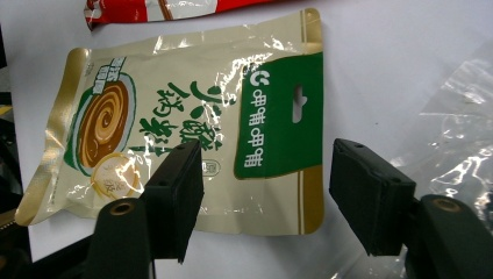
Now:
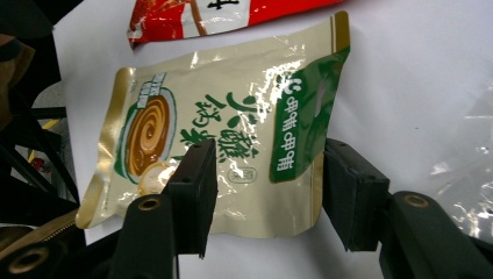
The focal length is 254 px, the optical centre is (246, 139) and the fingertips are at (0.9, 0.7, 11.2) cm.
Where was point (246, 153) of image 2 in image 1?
[209, 145]
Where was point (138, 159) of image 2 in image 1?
[92, 150]
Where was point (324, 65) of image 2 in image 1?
[297, 62]
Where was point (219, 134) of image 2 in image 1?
[181, 124]
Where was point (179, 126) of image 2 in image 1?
[139, 114]
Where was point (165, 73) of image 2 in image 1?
[125, 58]
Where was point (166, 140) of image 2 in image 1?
[124, 129]
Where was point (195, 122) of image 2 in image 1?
[156, 111]
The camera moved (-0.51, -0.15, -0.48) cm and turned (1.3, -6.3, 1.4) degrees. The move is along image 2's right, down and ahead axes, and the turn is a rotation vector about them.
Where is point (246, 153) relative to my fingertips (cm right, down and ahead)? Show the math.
Same point in image 1: (209, 145)
Lens distortion: small, but the parallax is too slight for a reliable depth
Depth by eye: about 14.8 cm
Right of the camera = (x - centre x) * depth / focal length = (246 - 246) * 14.8 / 254 = 0.0 cm
Down from the camera = (y - centre y) * depth / focal length = (153 - 139) * 14.8 / 254 = 0.8 cm
Offset = (right, down, depth) - fingertips = (0.0, 0.8, 14.8) - (0.9, 0.7, 11.2) = (-0.9, 0.1, 3.6) cm
Between the fingers? no
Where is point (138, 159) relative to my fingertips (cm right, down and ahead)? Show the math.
Same point in image 1: (92, 150)
Lens distortion: small, but the parallax is too slight for a reliable depth
Depth by eye: about 16.6 cm
Right of the camera = (x - centre x) * depth / focal length = (138 - 246) * 16.6 / 254 = -7.1 cm
Down from the camera = (y - centre y) * depth / focal length = (159 - 139) * 16.6 / 254 = 1.3 cm
Offset = (right, down, depth) - fingertips = (-7.1, 1.3, 16.6) - (0.9, 0.7, 11.2) = (-8.0, 0.6, 5.4) cm
Between the fingers? no
